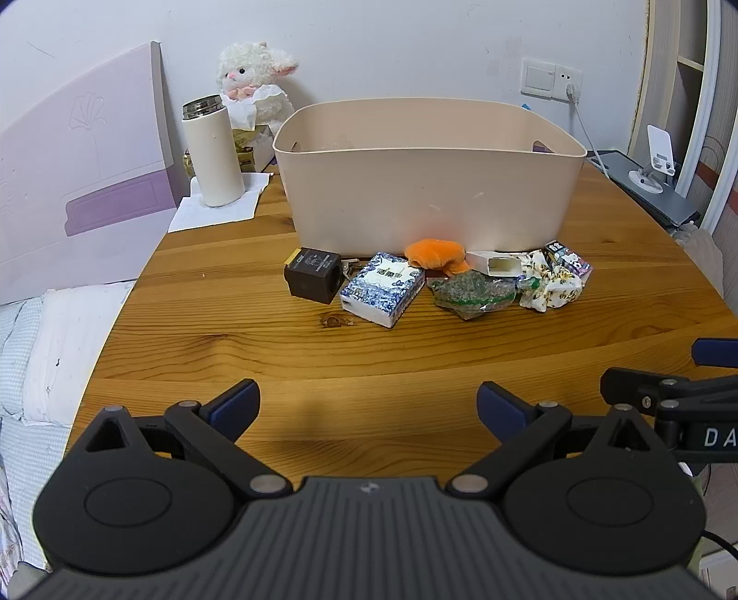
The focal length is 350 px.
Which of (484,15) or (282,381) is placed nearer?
(282,381)

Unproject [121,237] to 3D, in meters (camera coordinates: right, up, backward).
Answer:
(-0.597, 0.152, -0.661)

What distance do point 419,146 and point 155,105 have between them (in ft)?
1.78

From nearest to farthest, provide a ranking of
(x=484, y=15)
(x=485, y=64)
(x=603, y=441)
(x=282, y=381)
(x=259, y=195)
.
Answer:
(x=603, y=441) < (x=282, y=381) < (x=259, y=195) < (x=484, y=15) < (x=485, y=64)

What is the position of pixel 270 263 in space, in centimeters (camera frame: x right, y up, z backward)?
(-10.1, 3.7, -34.2)

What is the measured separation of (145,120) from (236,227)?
0.43 meters

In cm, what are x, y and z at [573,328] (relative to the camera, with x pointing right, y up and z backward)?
(17.6, -2.5, -26.1)

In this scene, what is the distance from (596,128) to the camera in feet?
2.24

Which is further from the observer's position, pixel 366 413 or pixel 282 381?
pixel 282 381

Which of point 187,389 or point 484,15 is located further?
point 484,15

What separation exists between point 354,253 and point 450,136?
0.770 ft

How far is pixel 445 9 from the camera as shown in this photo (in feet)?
1.64

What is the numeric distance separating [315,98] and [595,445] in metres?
0.75

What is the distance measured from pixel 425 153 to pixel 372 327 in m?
0.14

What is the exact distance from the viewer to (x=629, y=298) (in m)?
0.28

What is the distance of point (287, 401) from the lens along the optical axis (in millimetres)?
230

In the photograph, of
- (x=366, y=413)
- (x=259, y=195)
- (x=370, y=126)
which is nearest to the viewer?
(x=366, y=413)

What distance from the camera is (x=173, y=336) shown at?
0.906 feet

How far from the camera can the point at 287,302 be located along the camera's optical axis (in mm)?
301

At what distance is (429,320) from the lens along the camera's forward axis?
0.28 m

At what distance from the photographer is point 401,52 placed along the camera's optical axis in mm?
571

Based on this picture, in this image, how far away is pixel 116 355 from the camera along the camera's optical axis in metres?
0.26

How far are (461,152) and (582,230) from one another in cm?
23.7
